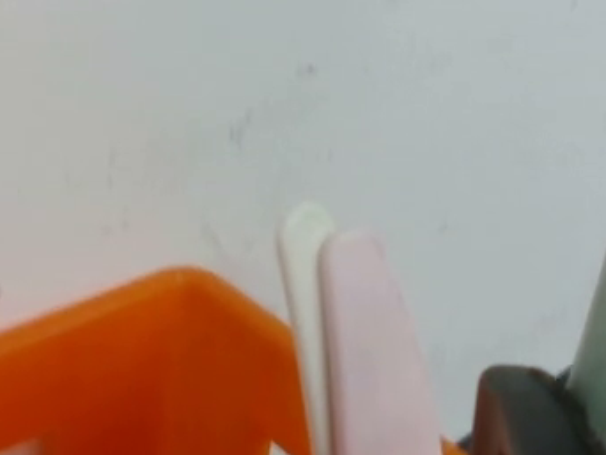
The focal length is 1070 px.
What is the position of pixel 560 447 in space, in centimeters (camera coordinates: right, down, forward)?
(2.2, 1.9, 9.6)

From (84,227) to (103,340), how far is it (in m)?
0.025

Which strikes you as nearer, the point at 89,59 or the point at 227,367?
the point at 89,59

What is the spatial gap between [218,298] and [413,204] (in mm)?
90

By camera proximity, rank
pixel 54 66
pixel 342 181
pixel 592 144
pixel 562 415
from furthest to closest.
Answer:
pixel 592 144 → pixel 342 181 → pixel 54 66 → pixel 562 415

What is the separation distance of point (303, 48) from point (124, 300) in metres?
0.071

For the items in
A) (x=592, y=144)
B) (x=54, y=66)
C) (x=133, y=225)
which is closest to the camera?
(x=54, y=66)

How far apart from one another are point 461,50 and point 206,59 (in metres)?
0.092

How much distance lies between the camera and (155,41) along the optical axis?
0.212 m

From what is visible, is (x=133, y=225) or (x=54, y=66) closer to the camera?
(x=54, y=66)

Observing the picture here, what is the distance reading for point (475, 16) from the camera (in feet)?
0.946

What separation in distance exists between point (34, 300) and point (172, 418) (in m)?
0.050

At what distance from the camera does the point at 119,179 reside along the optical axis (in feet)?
0.724

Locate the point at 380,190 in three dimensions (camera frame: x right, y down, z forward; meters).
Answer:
(0.021, -0.010, 0.290)

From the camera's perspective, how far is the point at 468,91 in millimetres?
300

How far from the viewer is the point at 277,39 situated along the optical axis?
237 millimetres

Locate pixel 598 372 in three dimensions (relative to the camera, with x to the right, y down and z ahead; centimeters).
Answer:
(2.9, 1.4, 11.0)

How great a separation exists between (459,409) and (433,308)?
0.186 feet

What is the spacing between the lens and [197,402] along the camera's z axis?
0.243m

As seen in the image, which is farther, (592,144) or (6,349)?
(592,144)

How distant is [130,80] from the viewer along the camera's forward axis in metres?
0.211

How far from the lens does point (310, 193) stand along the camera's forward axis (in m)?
0.269

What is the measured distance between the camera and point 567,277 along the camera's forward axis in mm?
393
